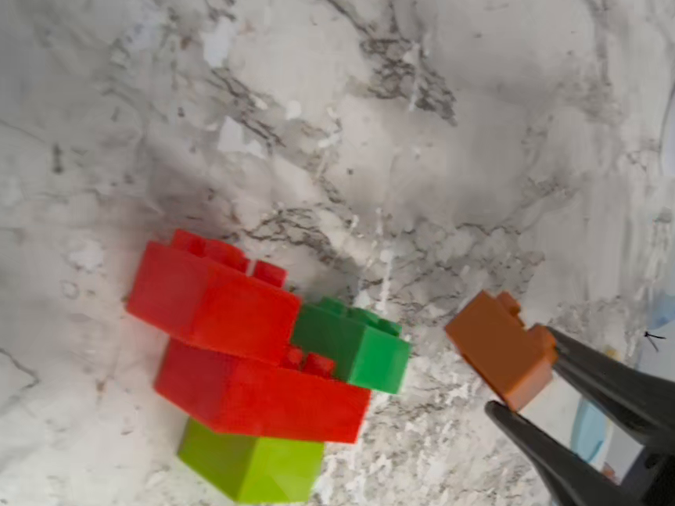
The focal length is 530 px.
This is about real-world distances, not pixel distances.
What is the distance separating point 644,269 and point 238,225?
56.7 cm

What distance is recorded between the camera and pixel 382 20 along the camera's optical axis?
20.2 centimetres

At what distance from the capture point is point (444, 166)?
0.248 metres

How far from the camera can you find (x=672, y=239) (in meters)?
0.670

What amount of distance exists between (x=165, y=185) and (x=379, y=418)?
14.7 cm

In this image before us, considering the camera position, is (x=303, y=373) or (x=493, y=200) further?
(x=493, y=200)

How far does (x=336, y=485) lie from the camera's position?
227mm

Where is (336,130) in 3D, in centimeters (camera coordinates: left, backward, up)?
(0.0, -19.3, 3.9)

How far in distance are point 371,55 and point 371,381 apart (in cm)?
11.0

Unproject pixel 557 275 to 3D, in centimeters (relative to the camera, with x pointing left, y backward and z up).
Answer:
(-16.3, -38.5, -1.7)

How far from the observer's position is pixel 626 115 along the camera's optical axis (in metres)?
0.430

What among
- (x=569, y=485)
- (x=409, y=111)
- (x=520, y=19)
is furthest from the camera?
(x=520, y=19)

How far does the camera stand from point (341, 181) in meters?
0.199

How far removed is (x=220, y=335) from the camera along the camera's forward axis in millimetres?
127

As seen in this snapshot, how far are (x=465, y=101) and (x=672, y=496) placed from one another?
0.573ft

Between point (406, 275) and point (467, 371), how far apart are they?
0.096 metres

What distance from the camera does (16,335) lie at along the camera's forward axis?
0.409 ft

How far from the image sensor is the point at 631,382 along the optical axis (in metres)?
0.151

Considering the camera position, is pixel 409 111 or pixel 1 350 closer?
pixel 1 350

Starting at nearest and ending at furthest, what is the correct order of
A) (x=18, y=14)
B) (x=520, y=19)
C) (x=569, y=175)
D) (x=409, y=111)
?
(x=18, y=14)
(x=409, y=111)
(x=520, y=19)
(x=569, y=175)

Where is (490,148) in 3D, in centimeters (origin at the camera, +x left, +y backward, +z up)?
(-7.9, -27.7, 4.8)

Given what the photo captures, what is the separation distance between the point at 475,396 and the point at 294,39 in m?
0.229
